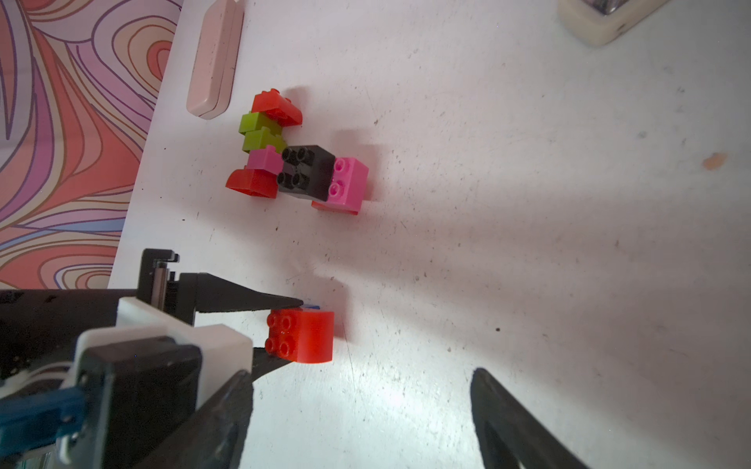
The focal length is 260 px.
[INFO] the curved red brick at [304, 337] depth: 185 millimeters
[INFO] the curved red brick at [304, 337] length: 50 millimeters
